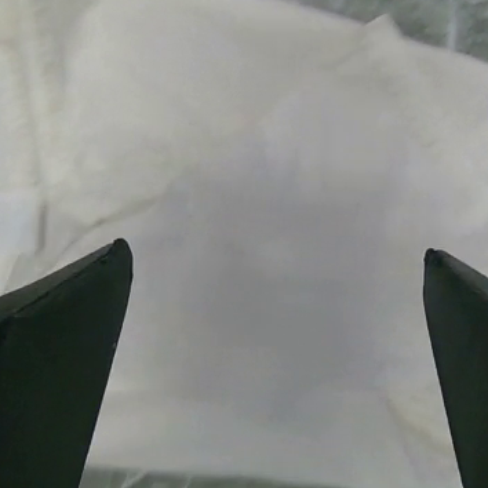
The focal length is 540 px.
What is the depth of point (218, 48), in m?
0.265
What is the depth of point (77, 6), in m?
0.246
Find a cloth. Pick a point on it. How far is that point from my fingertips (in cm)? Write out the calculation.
Where the fingertips would meet: at (275, 259), depth ≈ 14.9 cm
Cloth: at (279, 150), depth ≈ 27.8 cm
Ahead = object depth − fingertip depth = 27.8 − 14.9 = 12.9 cm
Right of the fingertips ≈ -0.3 cm
Down from the fingertips ≈ -4.0 cm
Distance = √(ahead² + right² + down²) = √(12.9² + (-0.3)² + (-4.0)²) = 13.5 cm
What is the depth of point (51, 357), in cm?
10.3
